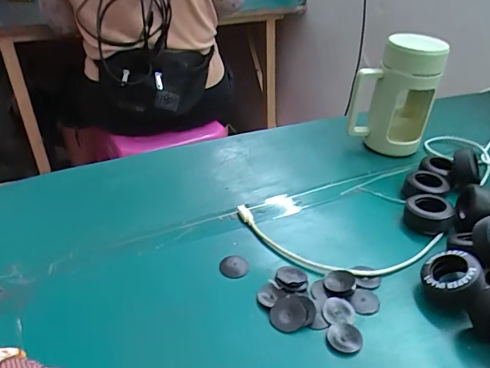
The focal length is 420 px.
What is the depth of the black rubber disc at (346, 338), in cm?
33.9
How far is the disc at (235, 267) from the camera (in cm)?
40.4
